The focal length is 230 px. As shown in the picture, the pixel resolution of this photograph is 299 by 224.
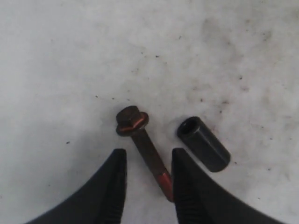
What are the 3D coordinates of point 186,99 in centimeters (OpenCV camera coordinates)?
(2.2, -0.1, 14.1)

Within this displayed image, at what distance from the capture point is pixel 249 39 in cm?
13.6

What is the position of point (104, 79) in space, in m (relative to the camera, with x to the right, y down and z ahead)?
(-0.025, -0.012, 0.129)

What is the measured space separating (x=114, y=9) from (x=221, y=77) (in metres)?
0.073

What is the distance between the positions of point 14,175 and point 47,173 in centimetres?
1.8

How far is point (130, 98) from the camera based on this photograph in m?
0.135

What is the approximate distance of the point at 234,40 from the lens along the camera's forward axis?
0.135 meters

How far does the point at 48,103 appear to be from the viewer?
0.128 metres

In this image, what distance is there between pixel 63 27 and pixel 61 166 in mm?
82

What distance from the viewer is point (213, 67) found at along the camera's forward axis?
0.451 ft

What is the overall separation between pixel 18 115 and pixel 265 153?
0.524 feet

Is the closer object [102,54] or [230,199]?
[230,199]

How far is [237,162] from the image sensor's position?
6.32 inches

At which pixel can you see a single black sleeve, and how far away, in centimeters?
(203, 145), 13.5 centimeters

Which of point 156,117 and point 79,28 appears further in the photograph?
point 156,117

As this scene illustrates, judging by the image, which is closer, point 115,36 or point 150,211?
point 115,36

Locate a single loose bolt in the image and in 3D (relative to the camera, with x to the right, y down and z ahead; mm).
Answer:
[140, 135], at (-5, 19, 130)

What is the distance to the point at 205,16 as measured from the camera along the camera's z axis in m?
0.128

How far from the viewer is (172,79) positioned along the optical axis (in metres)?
0.136
